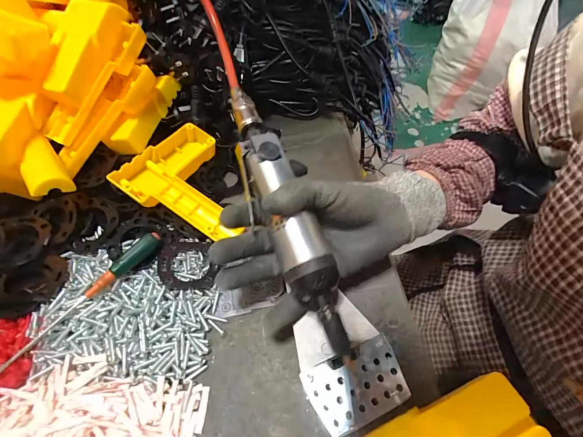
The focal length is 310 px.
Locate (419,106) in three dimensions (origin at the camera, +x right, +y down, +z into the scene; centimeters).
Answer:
(66.1, -58.1, 157.9)

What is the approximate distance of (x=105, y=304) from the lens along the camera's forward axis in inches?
10.70

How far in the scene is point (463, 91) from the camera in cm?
142.6

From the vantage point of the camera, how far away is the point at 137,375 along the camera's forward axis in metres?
0.249

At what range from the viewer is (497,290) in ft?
1.002

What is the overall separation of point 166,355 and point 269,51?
36.7cm

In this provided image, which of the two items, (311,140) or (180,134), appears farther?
(311,140)

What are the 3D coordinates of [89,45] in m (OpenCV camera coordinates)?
(-0.200, -0.172, 0.303)

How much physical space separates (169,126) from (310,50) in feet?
0.679

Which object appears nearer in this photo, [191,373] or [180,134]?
[191,373]

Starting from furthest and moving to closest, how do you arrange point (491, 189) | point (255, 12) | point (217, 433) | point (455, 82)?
point (455, 82)
point (255, 12)
point (491, 189)
point (217, 433)

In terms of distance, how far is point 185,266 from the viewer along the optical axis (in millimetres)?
303

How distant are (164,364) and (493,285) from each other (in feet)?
1.054

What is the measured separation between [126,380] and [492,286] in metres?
0.349

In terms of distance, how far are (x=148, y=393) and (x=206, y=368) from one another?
46 millimetres

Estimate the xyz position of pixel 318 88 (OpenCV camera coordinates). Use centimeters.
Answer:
(3.6, -17.7, 41.5)

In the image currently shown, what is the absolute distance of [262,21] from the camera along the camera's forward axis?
0.363m

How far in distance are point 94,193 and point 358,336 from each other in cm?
30.0

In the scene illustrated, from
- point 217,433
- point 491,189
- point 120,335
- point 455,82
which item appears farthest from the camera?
point 455,82

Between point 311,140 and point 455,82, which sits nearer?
point 311,140

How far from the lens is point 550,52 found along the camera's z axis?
0.254m

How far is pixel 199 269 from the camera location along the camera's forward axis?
1.005ft

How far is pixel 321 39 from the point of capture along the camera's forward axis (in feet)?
1.397
